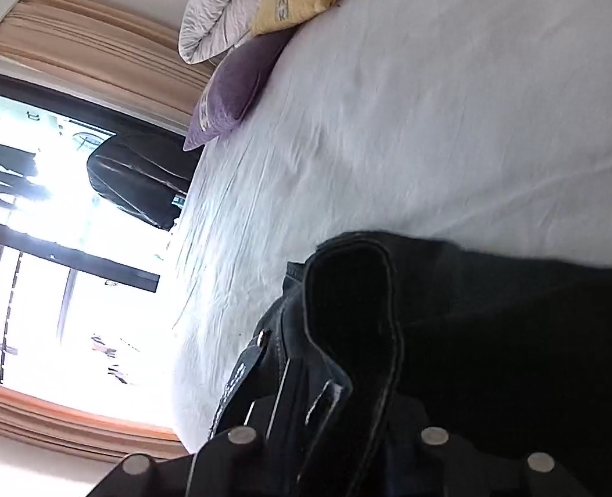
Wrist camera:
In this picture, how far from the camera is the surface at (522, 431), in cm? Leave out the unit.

13.2

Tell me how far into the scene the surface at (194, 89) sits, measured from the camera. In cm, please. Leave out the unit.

259.2

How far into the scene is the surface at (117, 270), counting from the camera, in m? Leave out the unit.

2.322

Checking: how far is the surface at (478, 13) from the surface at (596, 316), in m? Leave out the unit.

0.340

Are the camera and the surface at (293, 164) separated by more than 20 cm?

Yep

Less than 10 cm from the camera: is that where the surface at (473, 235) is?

Nope

